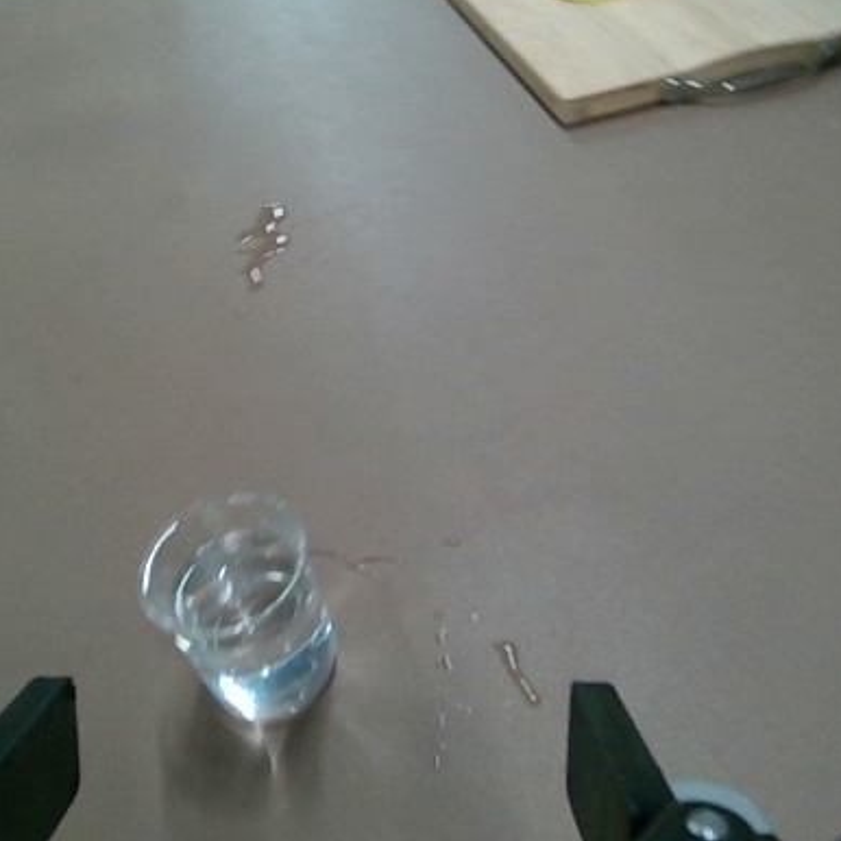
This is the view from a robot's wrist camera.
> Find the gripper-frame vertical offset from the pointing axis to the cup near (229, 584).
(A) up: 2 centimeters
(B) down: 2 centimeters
(B) down: 2 centimeters
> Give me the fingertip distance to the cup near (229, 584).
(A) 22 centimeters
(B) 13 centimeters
(B) 13 centimeters
